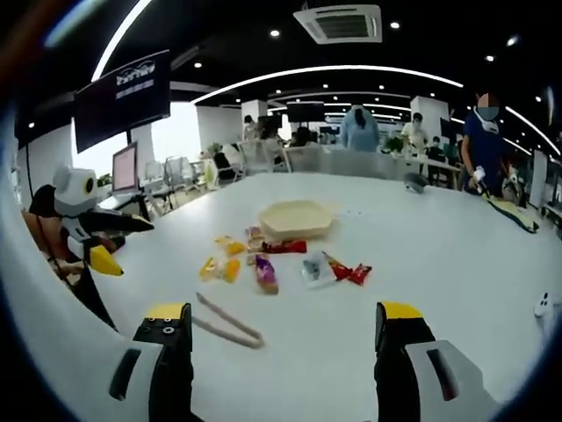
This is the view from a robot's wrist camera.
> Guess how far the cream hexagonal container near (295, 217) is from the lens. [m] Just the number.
0.534
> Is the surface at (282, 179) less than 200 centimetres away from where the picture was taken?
yes
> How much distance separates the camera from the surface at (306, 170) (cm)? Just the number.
206.8
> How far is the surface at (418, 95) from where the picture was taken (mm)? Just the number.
3506
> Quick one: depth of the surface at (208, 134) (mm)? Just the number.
5101
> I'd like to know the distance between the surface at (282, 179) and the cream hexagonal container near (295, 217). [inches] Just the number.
22.2
